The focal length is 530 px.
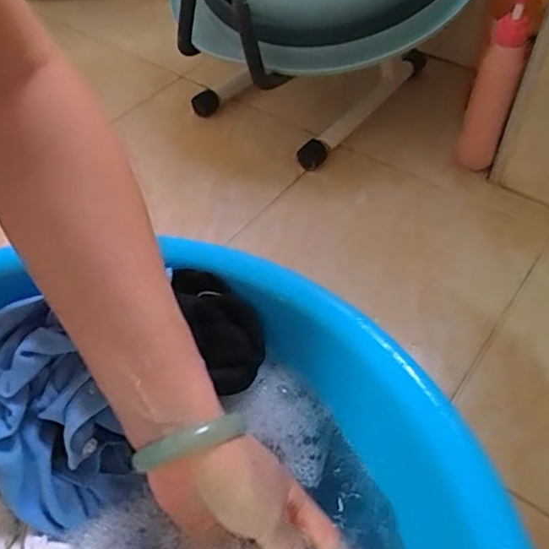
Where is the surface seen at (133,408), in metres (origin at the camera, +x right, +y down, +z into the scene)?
(-0.076, 0.073, 0.295)

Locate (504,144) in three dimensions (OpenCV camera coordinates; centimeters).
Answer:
(28.4, -16.0, 64.7)

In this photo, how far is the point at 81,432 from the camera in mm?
316

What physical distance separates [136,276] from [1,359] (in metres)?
0.11

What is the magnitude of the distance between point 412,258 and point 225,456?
0.38m

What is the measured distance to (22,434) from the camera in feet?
1.06

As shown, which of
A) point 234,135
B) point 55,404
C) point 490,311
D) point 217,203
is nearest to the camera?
point 55,404

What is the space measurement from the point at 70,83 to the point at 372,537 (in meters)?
0.32

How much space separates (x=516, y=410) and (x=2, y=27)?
470mm

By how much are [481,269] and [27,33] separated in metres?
0.48

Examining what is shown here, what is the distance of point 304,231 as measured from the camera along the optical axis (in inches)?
25.24

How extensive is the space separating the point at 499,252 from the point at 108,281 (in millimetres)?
457

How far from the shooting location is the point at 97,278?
0.921 ft

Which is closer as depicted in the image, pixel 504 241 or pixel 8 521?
pixel 8 521

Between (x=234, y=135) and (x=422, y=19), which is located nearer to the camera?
(x=422, y=19)

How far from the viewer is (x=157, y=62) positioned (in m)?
0.89

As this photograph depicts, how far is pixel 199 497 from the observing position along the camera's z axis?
29.7 cm

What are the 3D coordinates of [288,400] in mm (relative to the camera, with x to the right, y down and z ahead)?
(10, 89, 378)

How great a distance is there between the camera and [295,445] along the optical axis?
37.0 cm

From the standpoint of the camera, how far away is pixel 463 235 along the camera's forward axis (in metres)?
0.60

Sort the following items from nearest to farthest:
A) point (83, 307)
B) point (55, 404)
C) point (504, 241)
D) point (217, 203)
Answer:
point (83, 307) → point (55, 404) → point (504, 241) → point (217, 203)

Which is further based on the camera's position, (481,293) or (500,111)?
(500,111)

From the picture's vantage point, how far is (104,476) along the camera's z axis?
344 mm
